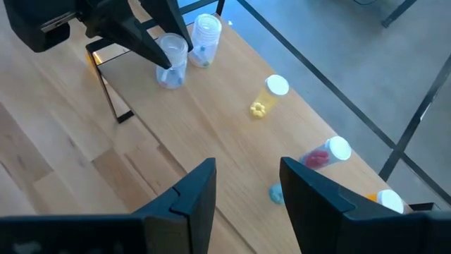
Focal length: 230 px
Project the centers of the ribbed white cap at (173, 43) and the yellow bottle at (276, 89) onto the image's horizontal axis. Which end of the resulting interval, right or left, comes from the yellow bottle at (276, 89)? Right.
If the aim is to nudge the yellow bottle at (276, 89) so it ends up nearer the ribbed white cap at (173, 43), should the gripper contact the yellow bottle at (276, 89) on its right or left side from the camera's perspective? Right.
